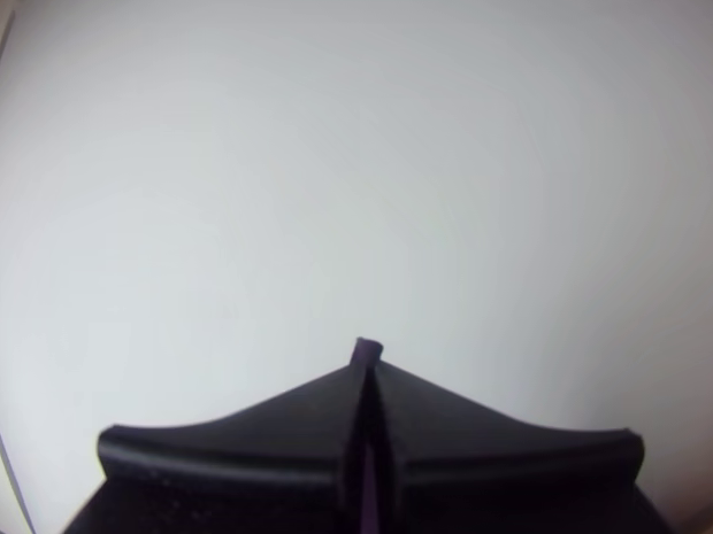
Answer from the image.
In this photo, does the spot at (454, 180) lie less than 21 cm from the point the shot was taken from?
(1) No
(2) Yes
(1) No

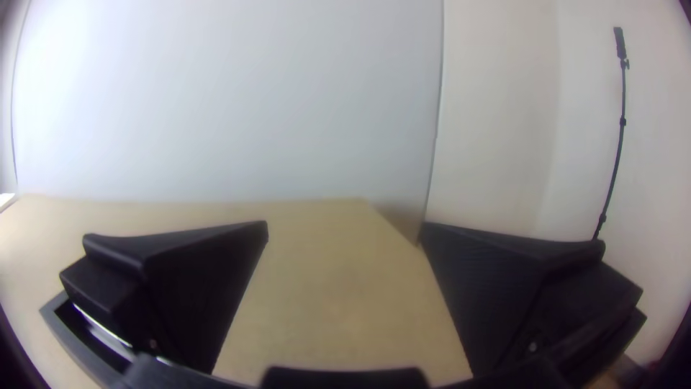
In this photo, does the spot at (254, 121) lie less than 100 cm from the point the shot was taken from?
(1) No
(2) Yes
(2) Yes

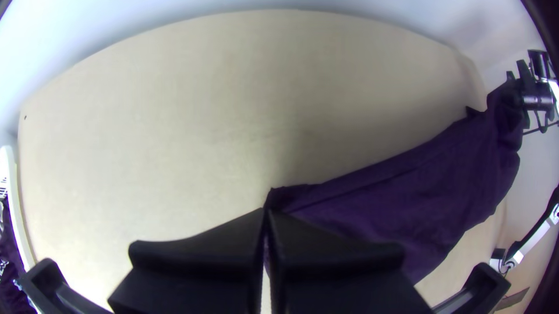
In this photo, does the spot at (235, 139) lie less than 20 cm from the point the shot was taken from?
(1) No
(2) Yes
(2) Yes

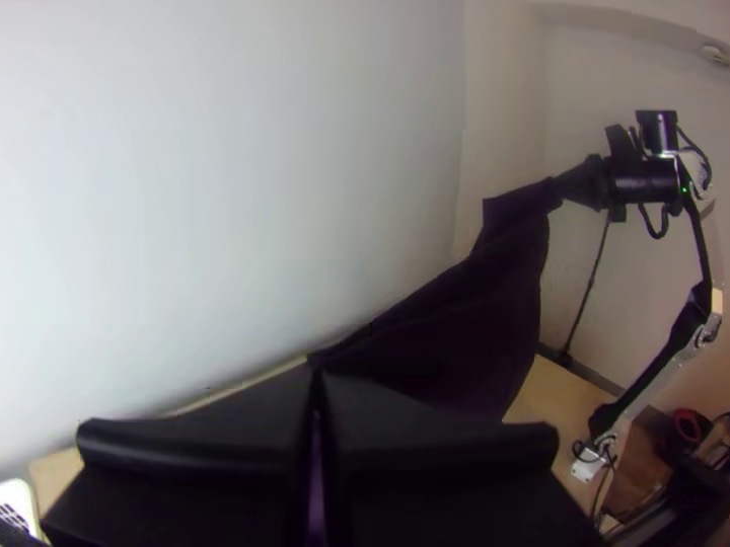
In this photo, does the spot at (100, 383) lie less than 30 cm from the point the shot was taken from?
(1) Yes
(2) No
(2) No

